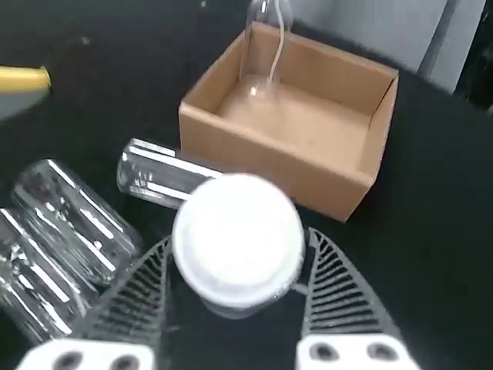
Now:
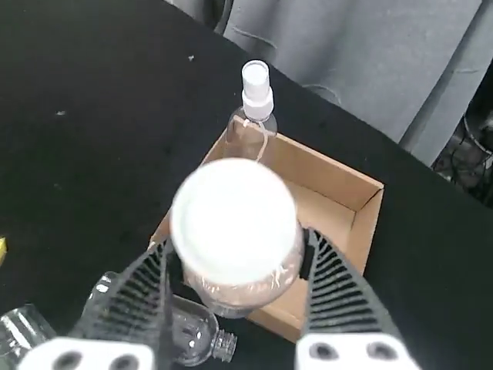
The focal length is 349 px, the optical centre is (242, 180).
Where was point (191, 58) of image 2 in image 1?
[203, 0]
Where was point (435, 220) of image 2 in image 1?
[449, 125]
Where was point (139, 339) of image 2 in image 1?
on the gripper
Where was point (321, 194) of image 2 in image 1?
[336, 103]
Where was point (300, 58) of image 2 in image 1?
hidden
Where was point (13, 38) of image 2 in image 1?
out of view
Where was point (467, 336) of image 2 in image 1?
out of view
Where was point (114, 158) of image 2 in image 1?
[133, 69]
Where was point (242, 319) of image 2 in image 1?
hidden
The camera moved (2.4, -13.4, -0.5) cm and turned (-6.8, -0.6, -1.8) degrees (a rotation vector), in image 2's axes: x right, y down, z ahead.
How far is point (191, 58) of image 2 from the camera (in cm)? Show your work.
Same point in image 1: (203, 0)
Lens distortion: small
Without the rotation = (203, 0) rotated by (6.8, 0.6, 1.8) degrees = (211, -57)
Shift in y = -57 - 58 = -115 px
Pixels from centre = -57 - 180 = -237 px
Depth = (focal length × move down - pixels from centre × move ahead) / shift = (349 × (-13.4) - (-237) × (-0.5)) / (-115) = (-4676.6 - 118.5) / (-115) = -4795.1 / (-115) = 41.7 cm
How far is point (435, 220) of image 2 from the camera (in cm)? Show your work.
Same point in image 1: (449, 125)
Lens distortion: small
Without the rotation = (449, 125) rotated by (6.8, 0.6, 1.8) degrees = (462, 88)
Shift in y = 88 - 220 = -132 px
Pixels from centre = 88 - 180 = -92 px
Depth = (focal length × move down - pixels from centre × move ahead) / shift = (349 × (-13.4) - (-92) × (-0.5)) / (-132) = (-4676.6 - 46) / (-132) = -4722.6 / (-132) = 35.8 cm
